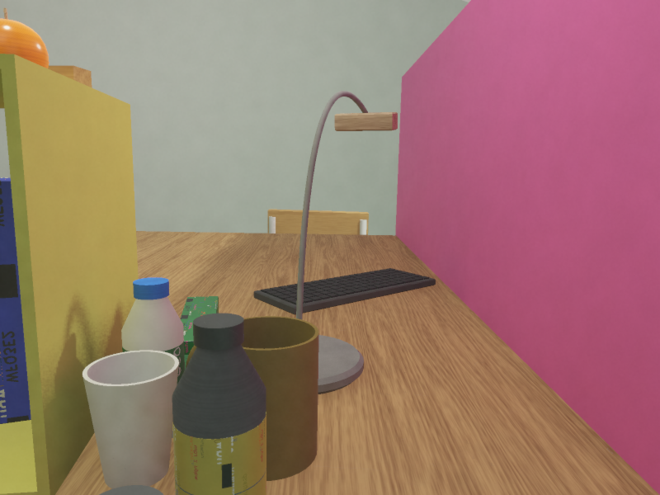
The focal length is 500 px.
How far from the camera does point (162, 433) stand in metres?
0.379

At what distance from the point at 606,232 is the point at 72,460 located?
501 mm

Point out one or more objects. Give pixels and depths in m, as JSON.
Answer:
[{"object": "cup", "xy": [133, 414], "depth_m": 0.358}, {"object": "keyboard", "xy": [343, 289], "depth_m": 0.919}, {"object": "bottle", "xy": [219, 414], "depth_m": 0.281}]

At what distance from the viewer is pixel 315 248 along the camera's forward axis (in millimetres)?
1462

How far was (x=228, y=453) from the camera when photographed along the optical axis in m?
0.286

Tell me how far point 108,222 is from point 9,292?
10.6cm

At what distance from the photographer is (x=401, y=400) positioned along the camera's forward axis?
1.730ft

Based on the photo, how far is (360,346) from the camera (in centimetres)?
68.4

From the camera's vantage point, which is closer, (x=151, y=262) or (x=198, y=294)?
(x=198, y=294)

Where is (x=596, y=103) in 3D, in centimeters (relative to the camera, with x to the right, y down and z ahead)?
(25.6, -13.8, 47.9)

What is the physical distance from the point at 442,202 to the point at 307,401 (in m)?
0.772

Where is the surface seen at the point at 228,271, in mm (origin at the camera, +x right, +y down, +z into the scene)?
(-231, 55, 1131)

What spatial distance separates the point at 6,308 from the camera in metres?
0.436

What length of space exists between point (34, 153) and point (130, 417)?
0.195 m

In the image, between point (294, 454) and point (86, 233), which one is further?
point (86, 233)

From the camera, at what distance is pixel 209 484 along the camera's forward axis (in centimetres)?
28.8

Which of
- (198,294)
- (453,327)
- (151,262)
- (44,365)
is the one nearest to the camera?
(44,365)

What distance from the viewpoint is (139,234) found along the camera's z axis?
5.489ft
